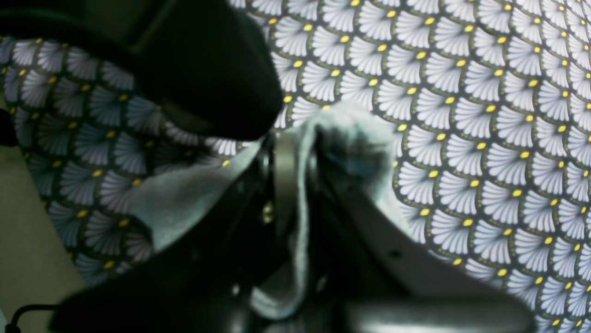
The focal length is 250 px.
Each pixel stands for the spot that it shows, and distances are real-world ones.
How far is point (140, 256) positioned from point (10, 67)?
0.17 metres

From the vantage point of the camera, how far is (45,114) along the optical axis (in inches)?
6.95

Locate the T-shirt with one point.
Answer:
(184,194)

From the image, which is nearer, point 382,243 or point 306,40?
point 382,243

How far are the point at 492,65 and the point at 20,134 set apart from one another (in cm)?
33.7

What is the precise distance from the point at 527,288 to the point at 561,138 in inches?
4.14

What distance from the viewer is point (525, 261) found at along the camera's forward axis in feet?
0.55

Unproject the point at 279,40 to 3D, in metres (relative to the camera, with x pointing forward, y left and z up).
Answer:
(0.180, 0.012, 0.090)

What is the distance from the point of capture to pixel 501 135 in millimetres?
173

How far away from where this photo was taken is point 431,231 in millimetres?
171

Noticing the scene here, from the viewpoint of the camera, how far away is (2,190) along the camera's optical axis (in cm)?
81.9

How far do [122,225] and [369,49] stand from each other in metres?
0.21

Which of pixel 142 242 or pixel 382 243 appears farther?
pixel 142 242

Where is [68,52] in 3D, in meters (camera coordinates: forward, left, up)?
(0.180, 0.164, 0.082)

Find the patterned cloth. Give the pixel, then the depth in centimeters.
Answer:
(485,115), 17.5 centimeters

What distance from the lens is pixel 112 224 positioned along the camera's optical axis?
17.3 centimetres

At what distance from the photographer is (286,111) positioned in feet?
0.58

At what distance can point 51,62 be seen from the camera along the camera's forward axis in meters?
0.18
